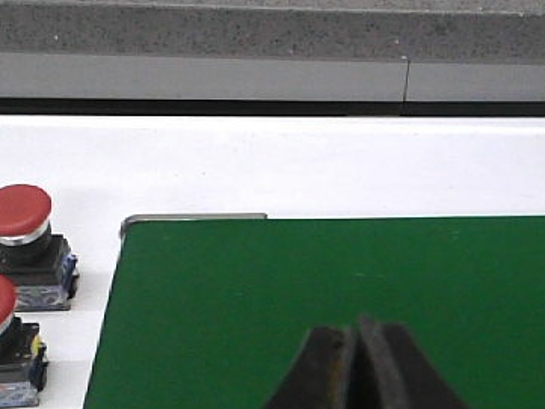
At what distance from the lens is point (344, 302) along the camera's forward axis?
1.218 feet

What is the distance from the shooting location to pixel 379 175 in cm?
53.8

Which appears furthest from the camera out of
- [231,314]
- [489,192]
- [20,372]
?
[489,192]

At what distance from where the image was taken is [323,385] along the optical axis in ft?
0.309

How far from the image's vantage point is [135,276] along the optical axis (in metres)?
0.389

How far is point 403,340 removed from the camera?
106 mm

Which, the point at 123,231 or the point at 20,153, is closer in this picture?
the point at 123,231

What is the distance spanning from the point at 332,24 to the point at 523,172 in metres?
0.177

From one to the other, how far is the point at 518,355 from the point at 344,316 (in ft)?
0.281

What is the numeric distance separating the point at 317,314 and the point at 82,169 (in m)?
0.257

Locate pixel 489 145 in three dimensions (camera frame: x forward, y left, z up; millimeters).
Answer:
(557, -167, 45)

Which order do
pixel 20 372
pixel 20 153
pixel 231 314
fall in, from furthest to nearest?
pixel 20 153 → pixel 20 372 → pixel 231 314

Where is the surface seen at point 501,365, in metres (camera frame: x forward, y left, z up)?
(0.339, -0.107, -0.076)

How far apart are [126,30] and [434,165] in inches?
9.58

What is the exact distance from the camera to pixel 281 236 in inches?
15.90

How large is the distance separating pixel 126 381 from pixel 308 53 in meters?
0.297

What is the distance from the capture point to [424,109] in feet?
1.933

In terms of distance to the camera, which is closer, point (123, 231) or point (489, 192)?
point (123, 231)

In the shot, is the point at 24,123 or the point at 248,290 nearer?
the point at 248,290

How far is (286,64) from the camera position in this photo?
0.562m

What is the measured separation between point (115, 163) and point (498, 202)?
10.99 inches

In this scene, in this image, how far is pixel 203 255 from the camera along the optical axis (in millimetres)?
397

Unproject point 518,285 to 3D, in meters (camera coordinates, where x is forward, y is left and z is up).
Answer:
(0.372, -0.127, -0.042)
